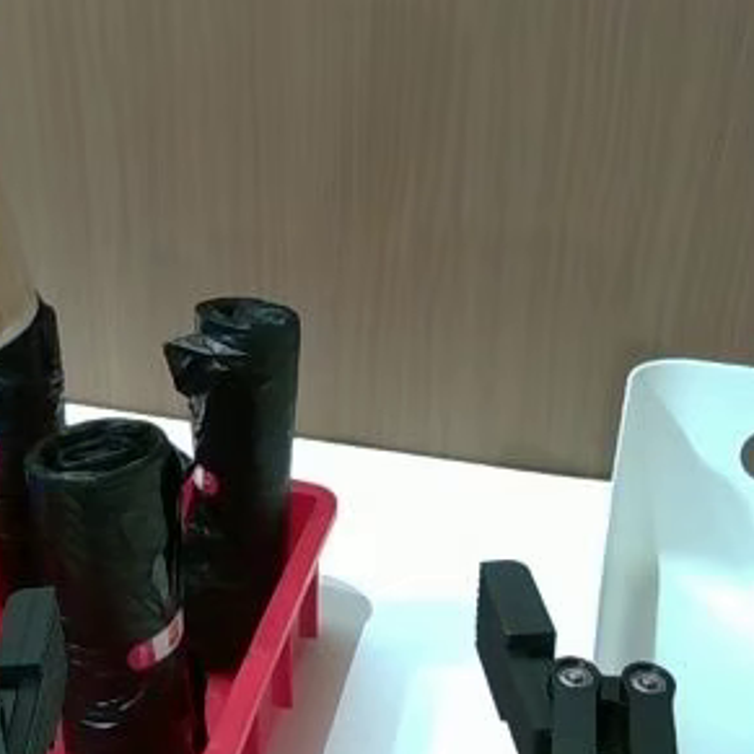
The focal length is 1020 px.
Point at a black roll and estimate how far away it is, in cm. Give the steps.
Position in the image: (231, 364)
Edges: (233, 299), (233, 667)
Size in the image = 667 - 299 = 368 px
Real size ≈ 16.4 cm
Distance = focal length · real size / size in the image = 1020 · 16.4 / 368 = 45.5 cm
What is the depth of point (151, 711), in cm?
35.1
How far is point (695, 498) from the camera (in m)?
0.511
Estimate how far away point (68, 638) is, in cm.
34.1
